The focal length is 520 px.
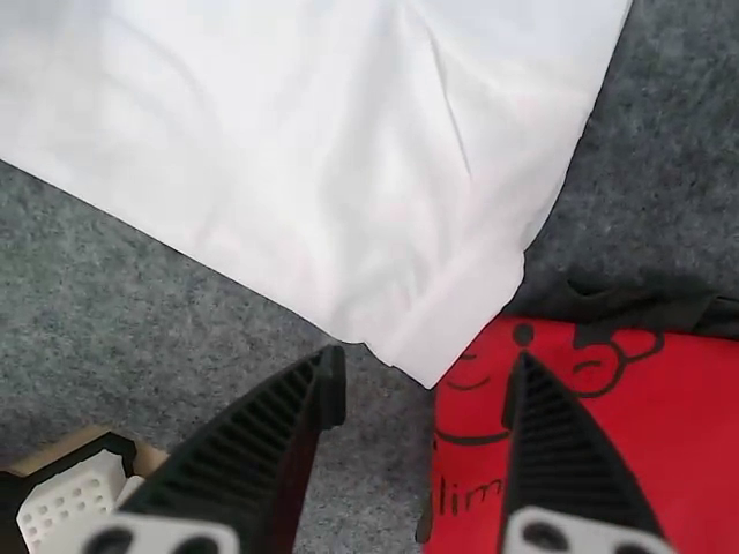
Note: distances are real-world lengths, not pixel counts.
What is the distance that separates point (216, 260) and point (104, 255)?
47mm

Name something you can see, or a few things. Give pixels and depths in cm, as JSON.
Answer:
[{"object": "red shirt", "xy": [676, 427], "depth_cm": 21.0}]

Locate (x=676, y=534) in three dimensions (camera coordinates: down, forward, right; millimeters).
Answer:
(112, 226, 129)

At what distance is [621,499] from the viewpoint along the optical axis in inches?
3.27

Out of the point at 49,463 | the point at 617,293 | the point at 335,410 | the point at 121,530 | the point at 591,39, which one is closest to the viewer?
the point at 121,530

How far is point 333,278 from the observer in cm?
22.4

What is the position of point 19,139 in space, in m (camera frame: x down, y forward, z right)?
(-0.054, 0.202, -0.140)

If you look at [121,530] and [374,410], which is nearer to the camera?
[121,530]

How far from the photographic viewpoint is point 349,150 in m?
0.205

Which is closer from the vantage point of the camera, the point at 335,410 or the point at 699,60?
the point at 335,410

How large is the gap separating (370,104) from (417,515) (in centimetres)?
21.0

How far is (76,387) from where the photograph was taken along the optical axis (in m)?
0.246

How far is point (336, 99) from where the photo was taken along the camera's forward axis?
0.649ft

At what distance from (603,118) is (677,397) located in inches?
4.46

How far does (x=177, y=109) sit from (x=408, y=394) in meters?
0.158

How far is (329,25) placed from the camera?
189 millimetres

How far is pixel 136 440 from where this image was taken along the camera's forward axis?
0.260 m

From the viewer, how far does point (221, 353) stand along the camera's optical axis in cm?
24.0
